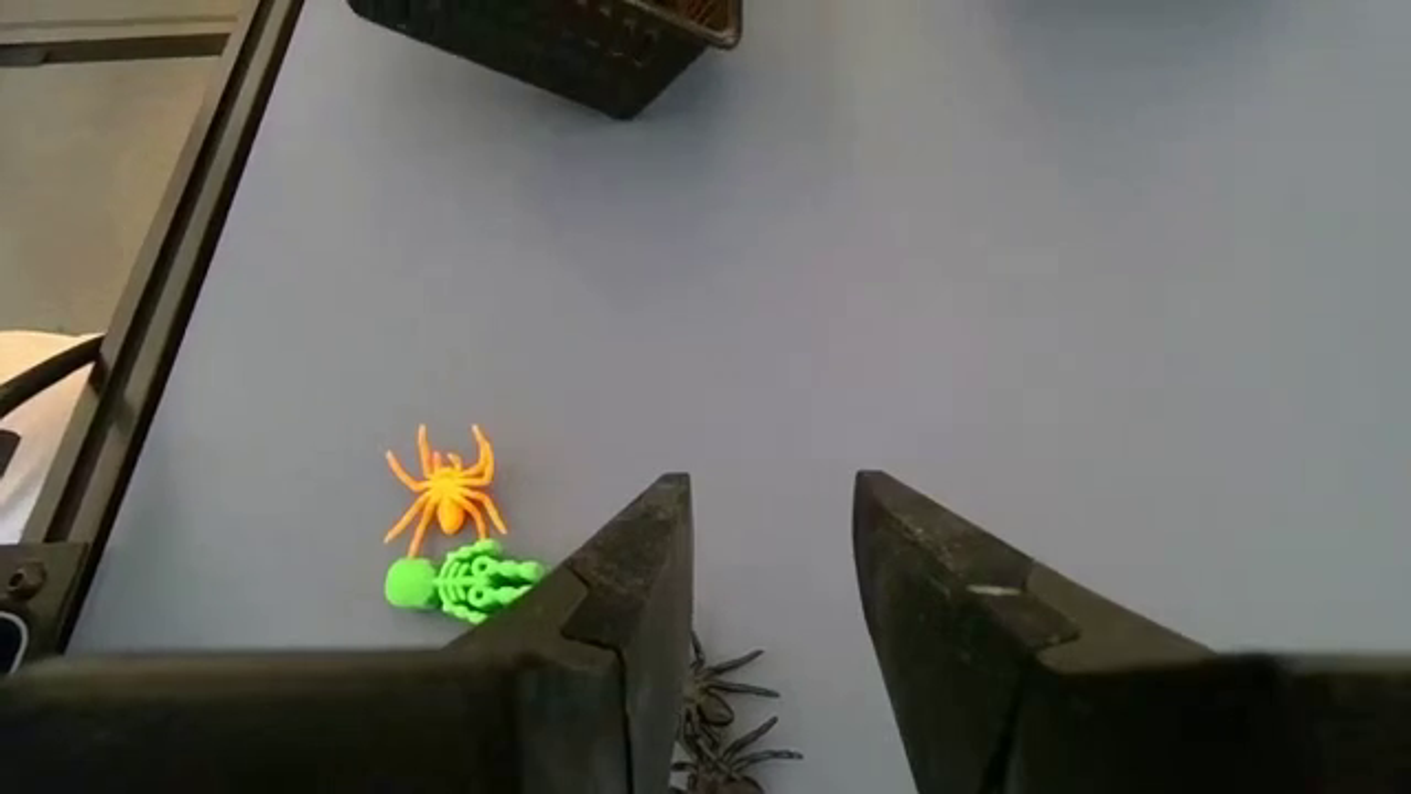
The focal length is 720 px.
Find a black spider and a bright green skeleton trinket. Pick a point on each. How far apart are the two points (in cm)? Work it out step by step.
Black spider: at (717, 764), depth: about 14.8 cm
Bright green skeleton trinket: at (477, 583), depth: about 16.1 cm
Difference in the image plane: about 6.4 cm
Depth difference = 16.1 - 14.8 = 1.3 cm
Distance = sqrt(difference in the image plane^2 + depth difference^2) = sqrt(6.4^2 + 1.3^2) = 6.5 cm
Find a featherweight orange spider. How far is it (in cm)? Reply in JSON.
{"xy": [448, 499], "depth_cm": 17.3}
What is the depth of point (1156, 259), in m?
0.20
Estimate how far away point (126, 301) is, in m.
0.21
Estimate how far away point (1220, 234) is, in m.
0.20
